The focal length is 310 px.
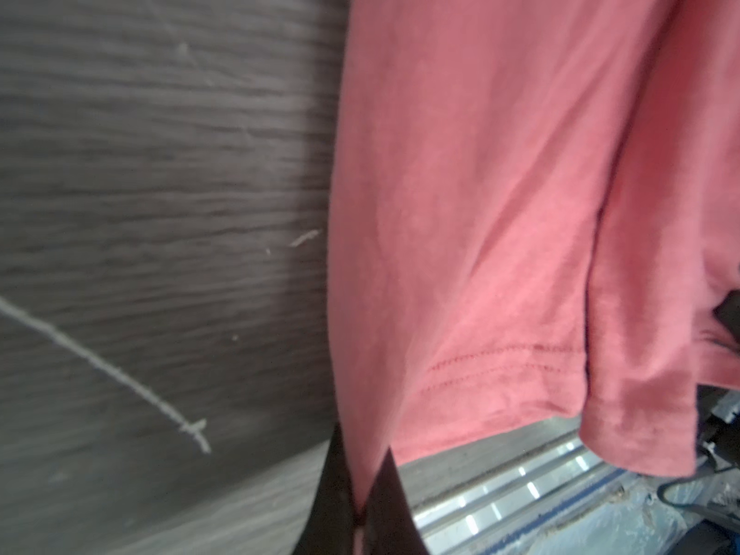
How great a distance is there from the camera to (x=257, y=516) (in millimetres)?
100

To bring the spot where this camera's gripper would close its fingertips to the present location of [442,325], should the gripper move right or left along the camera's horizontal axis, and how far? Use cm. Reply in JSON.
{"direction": "right", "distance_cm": 2.5}

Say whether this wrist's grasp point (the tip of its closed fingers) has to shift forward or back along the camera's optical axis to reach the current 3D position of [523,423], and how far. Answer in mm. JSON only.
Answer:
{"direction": "forward", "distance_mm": 38}

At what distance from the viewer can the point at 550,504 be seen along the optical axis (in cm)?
20.7

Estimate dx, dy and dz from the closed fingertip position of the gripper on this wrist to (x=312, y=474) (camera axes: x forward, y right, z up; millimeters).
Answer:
(9, -14, -14)

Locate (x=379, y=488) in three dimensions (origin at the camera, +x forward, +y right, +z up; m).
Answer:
(0.069, 0.002, -0.043)

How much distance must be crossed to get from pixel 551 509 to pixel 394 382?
20.2 cm

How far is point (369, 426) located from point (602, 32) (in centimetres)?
10.4

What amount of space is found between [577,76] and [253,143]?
0.076 meters

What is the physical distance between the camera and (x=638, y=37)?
77 millimetres

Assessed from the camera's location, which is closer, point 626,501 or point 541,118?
point 541,118

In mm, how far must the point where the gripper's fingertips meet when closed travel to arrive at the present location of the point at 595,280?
95

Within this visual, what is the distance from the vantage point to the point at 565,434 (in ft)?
0.596

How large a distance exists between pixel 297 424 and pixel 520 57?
104mm

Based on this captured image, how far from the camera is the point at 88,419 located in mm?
66

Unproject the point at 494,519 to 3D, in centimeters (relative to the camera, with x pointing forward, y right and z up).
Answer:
(18.0, 6.8, -12.5)

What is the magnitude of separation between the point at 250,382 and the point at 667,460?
178 mm

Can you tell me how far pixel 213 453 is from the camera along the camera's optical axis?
84mm

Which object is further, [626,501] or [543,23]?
[626,501]

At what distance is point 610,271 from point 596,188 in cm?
2.9

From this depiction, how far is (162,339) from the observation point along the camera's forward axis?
6.7 cm

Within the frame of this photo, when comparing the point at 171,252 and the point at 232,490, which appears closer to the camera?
the point at 171,252

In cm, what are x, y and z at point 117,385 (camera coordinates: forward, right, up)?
(6.6, -5.6, -2.2)

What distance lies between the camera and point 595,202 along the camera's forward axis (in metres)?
0.097

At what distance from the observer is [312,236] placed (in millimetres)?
74

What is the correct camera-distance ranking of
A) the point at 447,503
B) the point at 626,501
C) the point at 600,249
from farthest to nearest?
the point at 626,501
the point at 447,503
the point at 600,249

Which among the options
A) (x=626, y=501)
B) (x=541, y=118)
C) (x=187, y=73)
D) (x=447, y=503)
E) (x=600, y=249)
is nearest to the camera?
(x=187, y=73)
